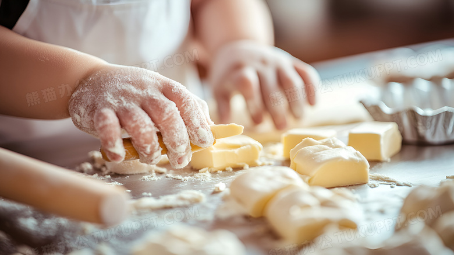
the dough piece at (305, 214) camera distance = 40.6cm
